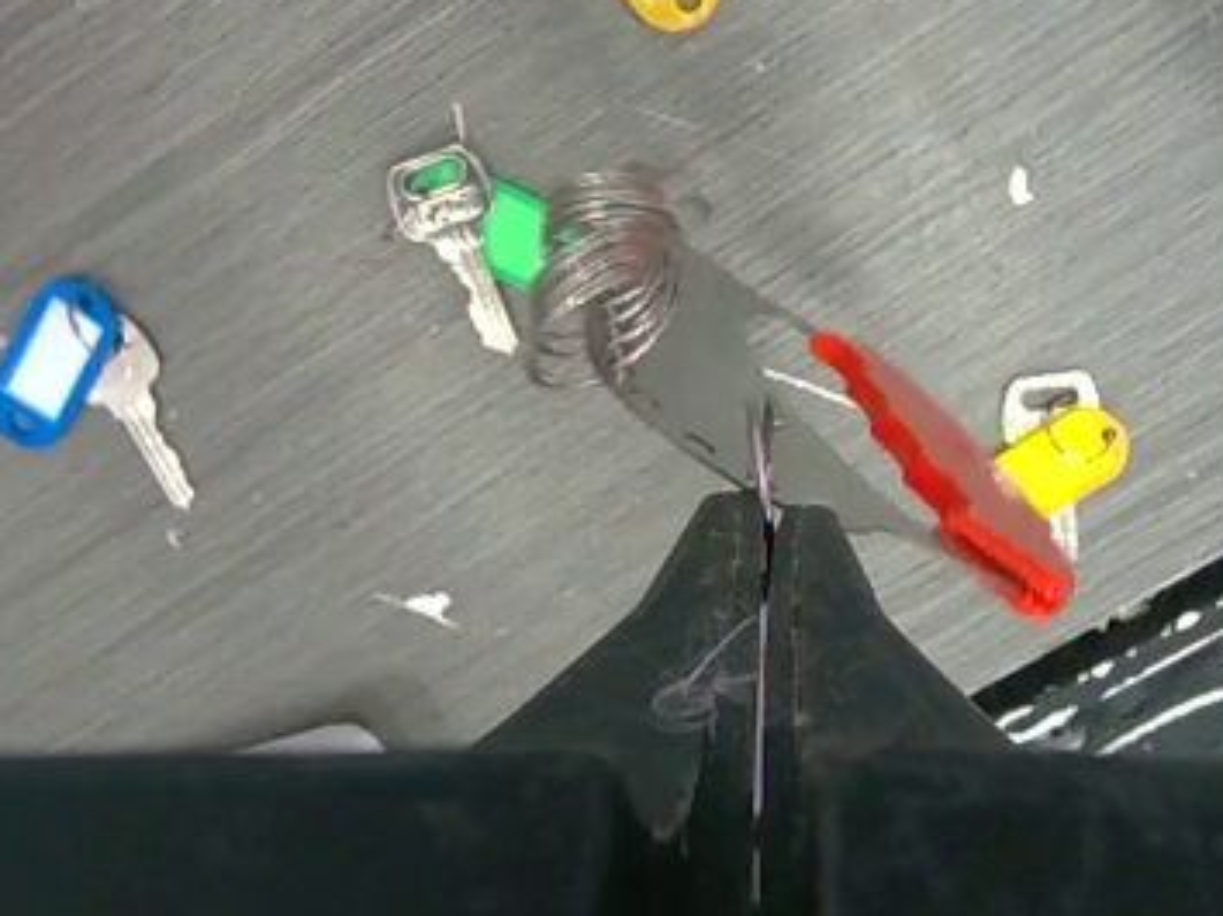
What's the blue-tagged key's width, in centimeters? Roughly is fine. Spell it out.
two centimetres
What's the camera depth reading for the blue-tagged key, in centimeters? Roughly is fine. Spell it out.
thirty-four centimetres
